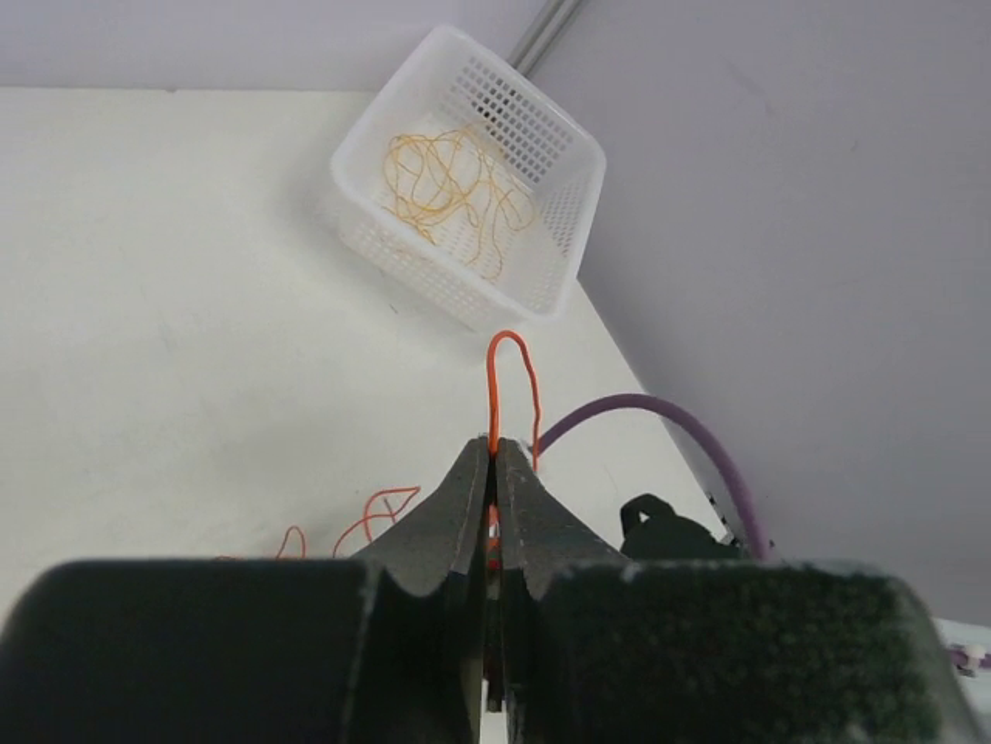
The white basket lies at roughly 771 millimetres from the camera.
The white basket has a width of 272 millimetres.
